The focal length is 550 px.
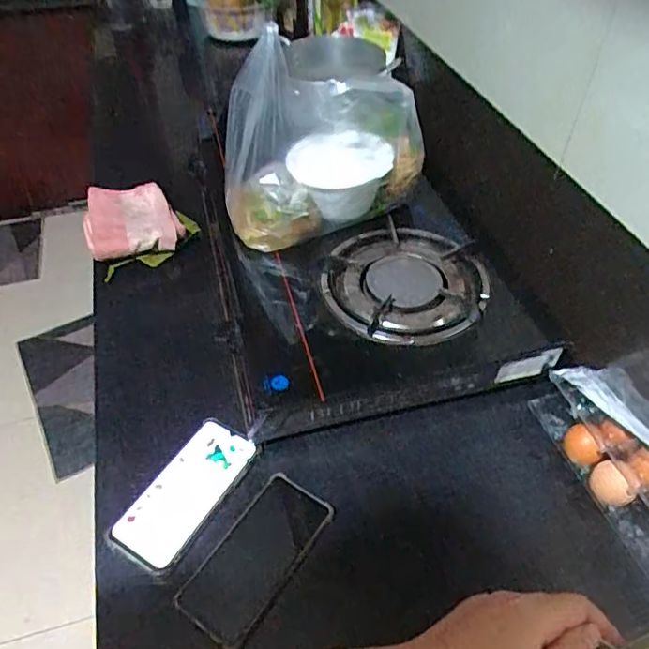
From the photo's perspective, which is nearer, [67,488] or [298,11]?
[298,11]

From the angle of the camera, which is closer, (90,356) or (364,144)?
(364,144)

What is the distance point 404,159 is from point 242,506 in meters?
0.468

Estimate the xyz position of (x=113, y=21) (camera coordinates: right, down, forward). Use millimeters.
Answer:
(-911, -1306, 2379)

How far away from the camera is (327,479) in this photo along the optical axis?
613mm

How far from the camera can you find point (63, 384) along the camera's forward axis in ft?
5.738

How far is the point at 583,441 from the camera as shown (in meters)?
0.586

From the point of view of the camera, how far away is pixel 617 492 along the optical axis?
1.826ft

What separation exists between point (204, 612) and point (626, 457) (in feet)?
1.435

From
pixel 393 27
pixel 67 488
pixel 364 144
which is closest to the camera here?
pixel 364 144

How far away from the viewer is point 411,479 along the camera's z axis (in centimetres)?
62.6

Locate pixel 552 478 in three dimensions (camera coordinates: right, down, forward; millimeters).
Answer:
(253, 171, 613)

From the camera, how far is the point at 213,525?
1.850 feet

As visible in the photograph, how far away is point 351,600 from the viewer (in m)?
0.546

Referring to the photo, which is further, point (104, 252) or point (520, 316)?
point (104, 252)

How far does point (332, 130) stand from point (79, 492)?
1.266 metres

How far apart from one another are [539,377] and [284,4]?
1.166 m

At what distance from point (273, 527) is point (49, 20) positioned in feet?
6.294

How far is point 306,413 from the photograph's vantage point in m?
0.609

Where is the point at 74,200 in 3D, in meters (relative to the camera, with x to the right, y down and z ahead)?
(-1.084, -0.539, 2.397)

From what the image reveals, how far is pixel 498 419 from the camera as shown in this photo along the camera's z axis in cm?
65.3

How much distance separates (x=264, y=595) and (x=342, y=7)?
1.094m

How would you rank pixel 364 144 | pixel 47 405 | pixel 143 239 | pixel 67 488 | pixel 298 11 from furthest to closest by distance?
pixel 47 405
pixel 67 488
pixel 298 11
pixel 143 239
pixel 364 144
